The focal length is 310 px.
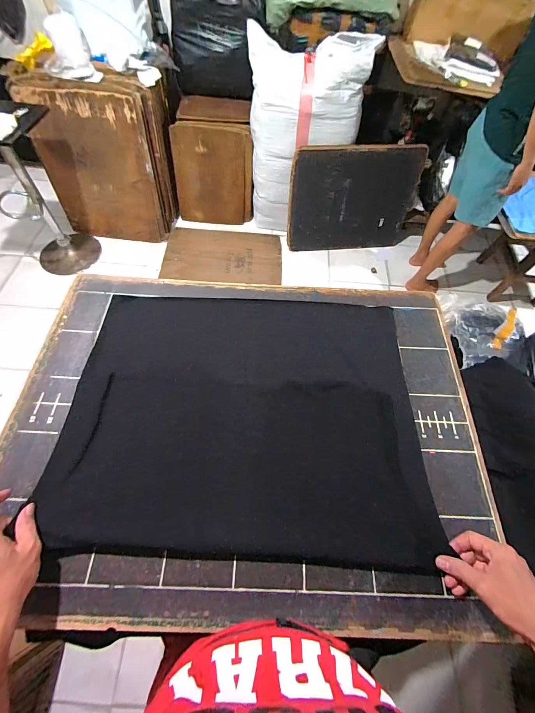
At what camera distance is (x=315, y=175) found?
180.3cm

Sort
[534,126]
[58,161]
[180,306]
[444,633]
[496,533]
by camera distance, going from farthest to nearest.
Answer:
[58,161], [534,126], [180,306], [496,533], [444,633]

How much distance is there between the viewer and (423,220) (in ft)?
7.051

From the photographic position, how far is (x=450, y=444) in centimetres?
53.0

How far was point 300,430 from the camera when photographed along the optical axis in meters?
0.529

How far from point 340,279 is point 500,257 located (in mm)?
1028

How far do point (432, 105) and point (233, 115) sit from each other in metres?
1.176

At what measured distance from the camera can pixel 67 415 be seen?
51.9 cm

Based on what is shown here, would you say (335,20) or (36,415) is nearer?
(36,415)

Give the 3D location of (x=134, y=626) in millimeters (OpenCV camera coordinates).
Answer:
(-174, 353, 400)

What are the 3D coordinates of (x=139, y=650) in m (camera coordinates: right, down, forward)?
(-0.476, 1.097, 1.141)

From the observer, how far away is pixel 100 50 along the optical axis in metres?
1.620

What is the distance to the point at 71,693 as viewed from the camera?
104.6 centimetres

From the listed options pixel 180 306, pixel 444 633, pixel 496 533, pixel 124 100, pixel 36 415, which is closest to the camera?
pixel 444 633

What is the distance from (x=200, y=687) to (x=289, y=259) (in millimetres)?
2071

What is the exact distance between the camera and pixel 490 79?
1.550 metres

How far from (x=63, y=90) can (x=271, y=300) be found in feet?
6.011

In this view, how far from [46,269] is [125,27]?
138.8 cm

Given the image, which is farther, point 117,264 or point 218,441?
point 117,264

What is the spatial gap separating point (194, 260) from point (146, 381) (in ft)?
5.370

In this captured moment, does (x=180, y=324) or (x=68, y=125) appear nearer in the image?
(x=180, y=324)

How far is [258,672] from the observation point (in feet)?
1.000

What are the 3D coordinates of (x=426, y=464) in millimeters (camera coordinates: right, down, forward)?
(265, 181, 511)
